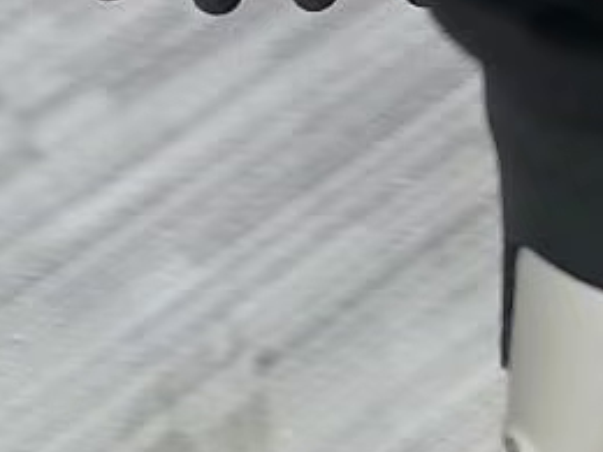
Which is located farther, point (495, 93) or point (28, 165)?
point (28, 165)

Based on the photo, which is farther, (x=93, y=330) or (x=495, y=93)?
(x=93, y=330)

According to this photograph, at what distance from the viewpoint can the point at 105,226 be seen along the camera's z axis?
2.111 feet

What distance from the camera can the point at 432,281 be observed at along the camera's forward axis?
60.6cm

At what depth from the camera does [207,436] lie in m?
0.601

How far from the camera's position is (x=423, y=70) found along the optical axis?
25.70 inches

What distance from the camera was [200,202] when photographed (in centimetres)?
64.1

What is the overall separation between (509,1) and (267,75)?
0.602 m

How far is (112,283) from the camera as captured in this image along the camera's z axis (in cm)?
63.2

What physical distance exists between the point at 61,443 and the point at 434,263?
337 millimetres

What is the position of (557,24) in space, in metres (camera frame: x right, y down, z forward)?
(0.026, -0.021, 0.073)

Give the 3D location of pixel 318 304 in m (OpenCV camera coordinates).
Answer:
(0.014, 0.065, 0.610)

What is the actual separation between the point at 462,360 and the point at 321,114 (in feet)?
0.796

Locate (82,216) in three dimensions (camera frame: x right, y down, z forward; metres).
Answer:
(-0.195, -0.009, 0.646)

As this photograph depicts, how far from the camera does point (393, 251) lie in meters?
0.614

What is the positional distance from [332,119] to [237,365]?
0.228 metres

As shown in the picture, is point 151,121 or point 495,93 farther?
point 151,121

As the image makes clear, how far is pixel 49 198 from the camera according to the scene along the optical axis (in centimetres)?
65.1

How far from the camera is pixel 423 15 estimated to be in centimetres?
66.6

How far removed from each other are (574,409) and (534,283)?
0.017 m

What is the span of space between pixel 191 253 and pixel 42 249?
0.132 meters
